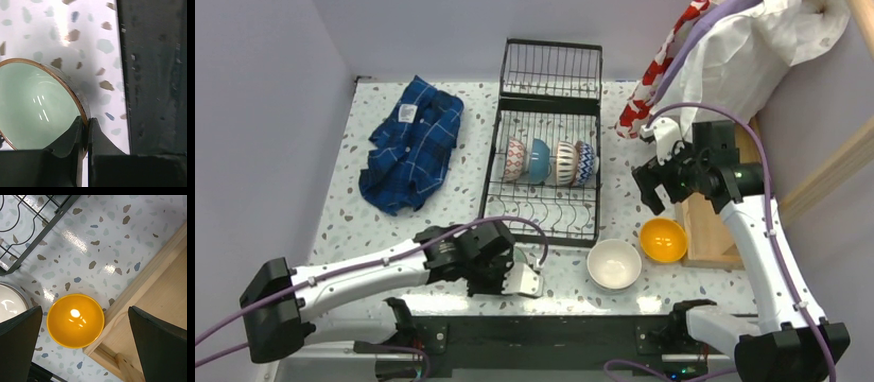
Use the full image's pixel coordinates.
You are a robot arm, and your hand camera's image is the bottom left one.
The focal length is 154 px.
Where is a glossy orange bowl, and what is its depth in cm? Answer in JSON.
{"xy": [75, 320], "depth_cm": 32.9}
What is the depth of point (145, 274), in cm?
32.0
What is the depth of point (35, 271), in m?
0.325
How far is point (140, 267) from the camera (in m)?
0.346
